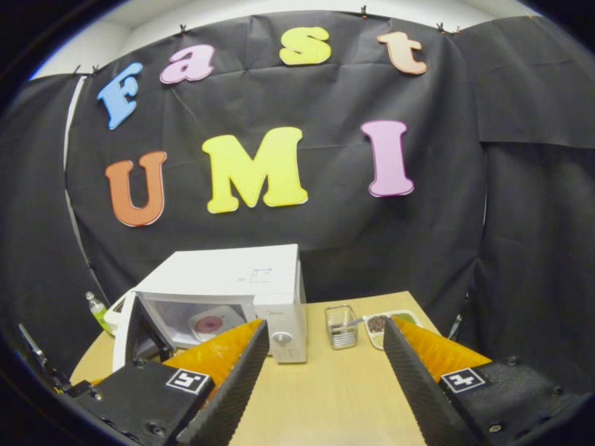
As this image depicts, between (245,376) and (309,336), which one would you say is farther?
(309,336)

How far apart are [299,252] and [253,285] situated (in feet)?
1.27

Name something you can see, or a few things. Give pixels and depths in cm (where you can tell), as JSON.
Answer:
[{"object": "bare bench", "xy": [322, 416]}, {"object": "bottle", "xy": [97, 311]}, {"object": "microwave", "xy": [228, 292], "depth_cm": 45.3}, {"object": "food tray", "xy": [375, 324], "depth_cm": 57.0}, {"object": "small clear container", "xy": [341, 327]}]

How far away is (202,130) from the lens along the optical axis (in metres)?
0.73

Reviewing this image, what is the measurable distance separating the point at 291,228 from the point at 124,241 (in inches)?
29.05

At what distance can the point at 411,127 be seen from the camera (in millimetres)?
703

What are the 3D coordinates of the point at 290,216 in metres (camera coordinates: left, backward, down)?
(0.026, -0.831, -0.027)

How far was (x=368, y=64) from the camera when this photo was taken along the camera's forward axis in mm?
654

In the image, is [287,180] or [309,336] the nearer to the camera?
[309,336]

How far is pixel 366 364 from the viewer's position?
1.460ft

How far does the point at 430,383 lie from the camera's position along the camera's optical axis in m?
0.06

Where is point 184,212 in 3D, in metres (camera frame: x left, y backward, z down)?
(0.425, -0.796, -0.050)

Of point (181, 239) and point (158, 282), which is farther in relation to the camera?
point (181, 239)

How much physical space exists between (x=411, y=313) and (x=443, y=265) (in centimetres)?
39.4

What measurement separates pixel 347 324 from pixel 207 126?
866 mm

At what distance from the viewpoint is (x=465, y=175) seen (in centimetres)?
72.4

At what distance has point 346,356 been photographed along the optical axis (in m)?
0.49

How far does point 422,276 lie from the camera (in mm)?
856
